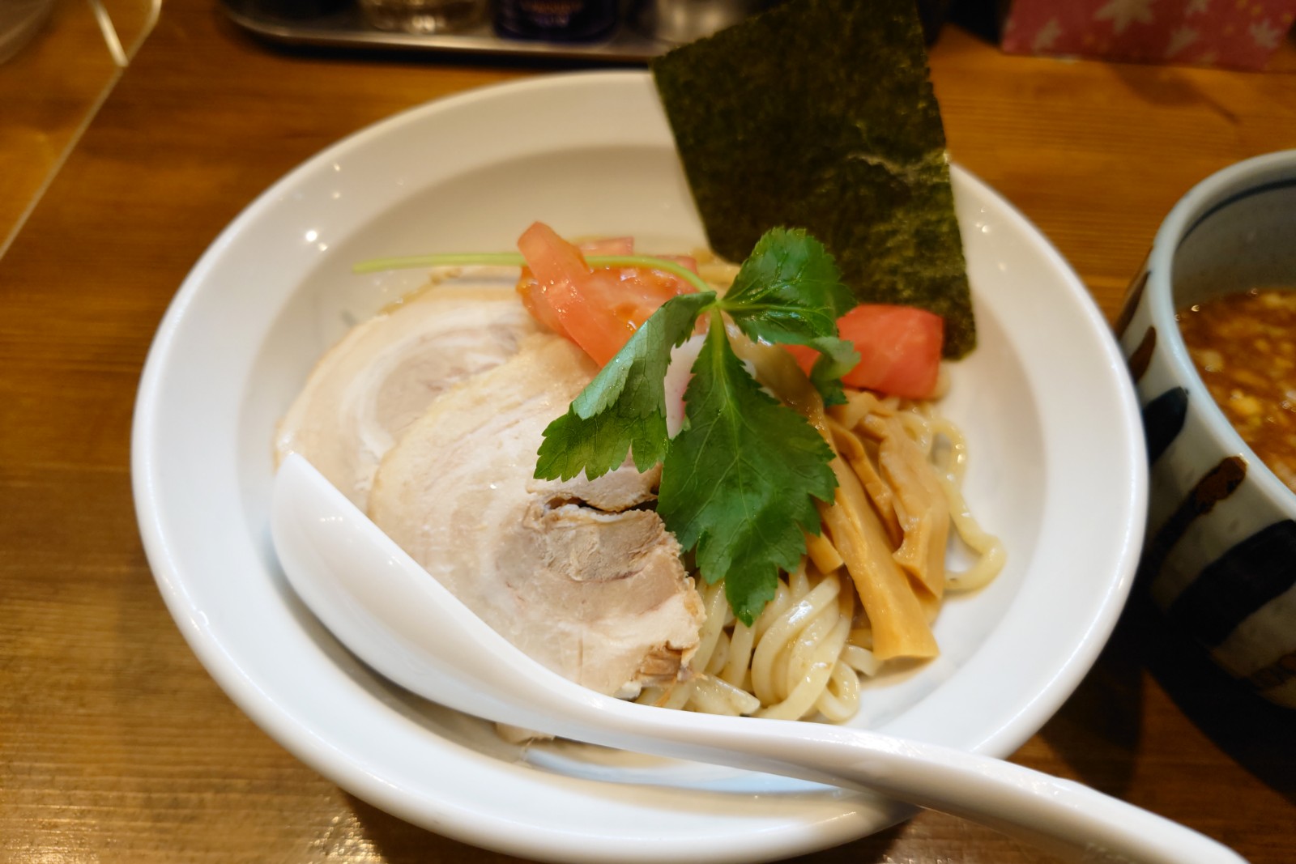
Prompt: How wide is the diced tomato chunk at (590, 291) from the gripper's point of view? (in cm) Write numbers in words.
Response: three centimetres

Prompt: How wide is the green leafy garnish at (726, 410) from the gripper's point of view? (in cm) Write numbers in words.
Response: seven centimetres

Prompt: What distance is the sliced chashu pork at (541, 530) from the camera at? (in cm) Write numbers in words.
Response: twenty centimetres

